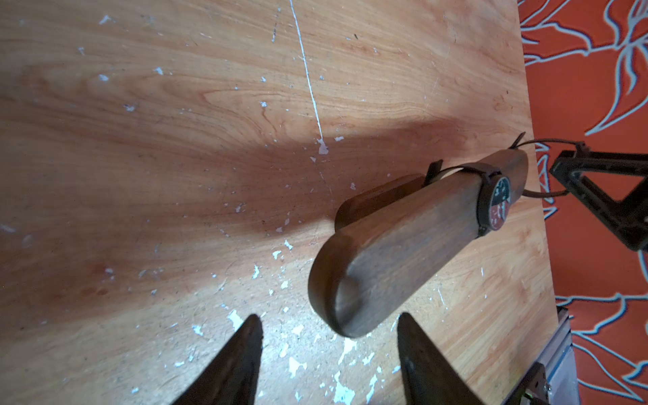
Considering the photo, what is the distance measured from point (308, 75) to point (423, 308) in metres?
0.257

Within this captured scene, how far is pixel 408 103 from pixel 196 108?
213 millimetres

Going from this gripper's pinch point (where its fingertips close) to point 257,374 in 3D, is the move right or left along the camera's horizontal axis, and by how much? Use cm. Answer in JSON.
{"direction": "left", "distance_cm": 2.0}

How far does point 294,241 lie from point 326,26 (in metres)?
0.175

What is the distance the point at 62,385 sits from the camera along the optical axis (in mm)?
112

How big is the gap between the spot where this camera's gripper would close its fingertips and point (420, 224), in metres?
0.066

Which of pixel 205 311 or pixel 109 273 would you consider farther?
pixel 205 311

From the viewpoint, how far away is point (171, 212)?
0.137 metres

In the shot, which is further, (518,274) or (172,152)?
(518,274)

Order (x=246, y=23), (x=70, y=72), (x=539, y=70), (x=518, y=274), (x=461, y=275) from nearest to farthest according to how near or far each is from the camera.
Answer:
(x=70, y=72) → (x=246, y=23) → (x=461, y=275) → (x=518, y=274) → (x=539, y=70)

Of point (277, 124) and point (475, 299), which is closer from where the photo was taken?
point (277, 124)

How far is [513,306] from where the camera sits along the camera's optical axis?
0.388m

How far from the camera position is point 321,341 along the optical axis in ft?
0.607

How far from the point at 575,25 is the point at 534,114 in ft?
0.510

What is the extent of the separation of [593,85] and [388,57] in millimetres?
499

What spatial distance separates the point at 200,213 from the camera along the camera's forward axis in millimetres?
146

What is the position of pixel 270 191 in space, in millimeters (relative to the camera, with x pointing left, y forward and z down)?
(43, 172, -3)

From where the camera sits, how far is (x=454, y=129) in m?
0.312

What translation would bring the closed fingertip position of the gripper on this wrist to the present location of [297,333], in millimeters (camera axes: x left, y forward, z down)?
(24, 81, 50)

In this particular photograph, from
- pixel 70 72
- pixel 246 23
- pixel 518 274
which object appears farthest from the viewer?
pixel 518 274

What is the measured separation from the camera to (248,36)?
161 millimetres

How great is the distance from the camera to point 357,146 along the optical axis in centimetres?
21.6

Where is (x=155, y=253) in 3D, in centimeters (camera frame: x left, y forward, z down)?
(10.1, 13.3, 3.1)

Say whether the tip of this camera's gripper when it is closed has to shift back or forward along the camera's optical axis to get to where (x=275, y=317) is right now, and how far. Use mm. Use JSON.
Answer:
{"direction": "forward", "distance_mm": 74}

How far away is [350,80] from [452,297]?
27.5cm

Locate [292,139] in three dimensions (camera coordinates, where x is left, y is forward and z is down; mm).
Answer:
(28, 180, -42)

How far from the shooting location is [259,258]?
0.539 ft
